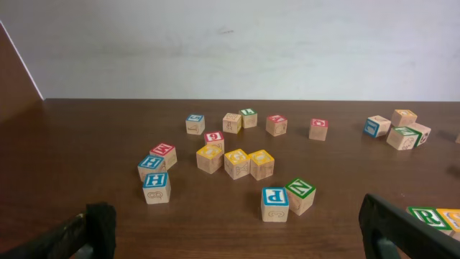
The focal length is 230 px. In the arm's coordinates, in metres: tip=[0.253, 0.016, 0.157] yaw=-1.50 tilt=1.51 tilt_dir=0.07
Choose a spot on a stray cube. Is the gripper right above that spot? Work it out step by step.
Stray cube: at (275, 201)
Spot straight below the gripper: below the image
Gap right in the image ≈ 0.054 m
Gap up in the image ≈ 0.136 m
Image right, in the arm's axes = (cos(yaw), sin(yaw)) = (cos(-1.50), sin(-1.50)) = (0.071, -0.997)
Image up, in the arm's axes = (-sin(yaw), cos(yaw)) = (0.997, 0.071)
Move = gap right · image right + gap up · image up = 0.054 · (0.071, -0.997) + 0.136 · (0.997, 0.071) = (0.139, -0.044) m
Goal = tip + move = (0.253, 0.016) + (0.139, -0.044) = (0.392, -0.028) m
Length of the move = √(0.139² + (-0.044)²) = 0.146 m
Lined up (within 0.02 m)? 0.146 ≥ 0.02, so no
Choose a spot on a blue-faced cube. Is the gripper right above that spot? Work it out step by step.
Blue-faced cube: at (157, 184)
Spot straight below the gripper: below the image
Gap right in the image ≈ -0.098 m
Gap up in the image ≈ 0.163 m
Image right, in the arm's axes = (cos(yaw), sin(yaw)) = (cos(-1.50), sin(-1.50)) = (0.071, -0.997)
Image up, in the arm's axes = (-sin(yaw), cos(yaw)) = (0.997, 0.071)
Move = gap right · image right + gap up · image up = -0.098 · (0.071, -0.997) + 0.163 · (0.997, 0.071) = (0.156, 0.109) m
Goal = tip + move = (0.253, 0.016) + (0.156, 0.109) = (0.409, 0.125) m
Length of the move = √(0.156² + 0.109²) = 0.190 m
Lined up (within 0.02 m)? 0.190 ≥ 0.02, so no
